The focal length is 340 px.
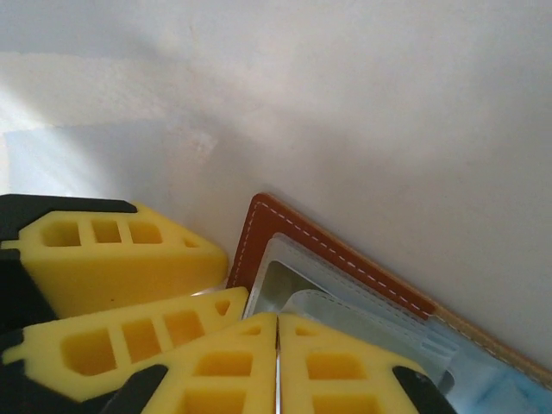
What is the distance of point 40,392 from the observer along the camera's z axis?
6.5cm

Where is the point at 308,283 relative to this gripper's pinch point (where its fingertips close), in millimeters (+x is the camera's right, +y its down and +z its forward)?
(8, -12, 2)

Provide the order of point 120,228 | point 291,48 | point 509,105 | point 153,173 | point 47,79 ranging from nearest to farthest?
point 509,105
point 291,48
point 120,228
point 153,173
point 47,79

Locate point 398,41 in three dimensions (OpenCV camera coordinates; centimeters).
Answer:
(2.6, -3.5, 7.1)

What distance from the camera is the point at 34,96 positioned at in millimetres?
173

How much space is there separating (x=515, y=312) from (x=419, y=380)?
32 millimetres

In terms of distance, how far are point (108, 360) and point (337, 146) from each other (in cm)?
7.9

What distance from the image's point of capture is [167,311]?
0.090m

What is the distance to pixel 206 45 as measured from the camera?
3.96 inches

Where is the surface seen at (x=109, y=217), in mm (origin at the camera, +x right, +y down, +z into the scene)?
(-53, 3, 108)

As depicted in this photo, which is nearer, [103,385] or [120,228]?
[103,385]

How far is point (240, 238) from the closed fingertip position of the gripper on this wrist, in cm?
3.5

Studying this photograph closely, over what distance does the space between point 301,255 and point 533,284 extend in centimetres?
5.3

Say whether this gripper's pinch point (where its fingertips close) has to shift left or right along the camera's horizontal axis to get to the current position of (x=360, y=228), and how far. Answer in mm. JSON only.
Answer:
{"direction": "right", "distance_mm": 21}

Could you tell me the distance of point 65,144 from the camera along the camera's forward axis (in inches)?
6.70

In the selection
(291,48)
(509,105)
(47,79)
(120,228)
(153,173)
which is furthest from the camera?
(47,79)

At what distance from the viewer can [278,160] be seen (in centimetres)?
9.8

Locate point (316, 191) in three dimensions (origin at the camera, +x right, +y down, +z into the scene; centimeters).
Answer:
(1.2, -0.4, 9.4)

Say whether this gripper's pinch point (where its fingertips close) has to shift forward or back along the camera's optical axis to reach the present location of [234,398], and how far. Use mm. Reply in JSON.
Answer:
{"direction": "back", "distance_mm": 36}

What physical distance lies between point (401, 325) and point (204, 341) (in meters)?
0.048

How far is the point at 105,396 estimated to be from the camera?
6.9 centimetres

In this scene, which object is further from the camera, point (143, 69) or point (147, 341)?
point (143, 69)

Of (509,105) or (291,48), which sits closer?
(509,105)

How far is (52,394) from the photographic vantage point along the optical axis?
0.065m

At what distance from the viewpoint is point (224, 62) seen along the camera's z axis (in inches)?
3.88

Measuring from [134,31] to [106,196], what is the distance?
7.8 cm
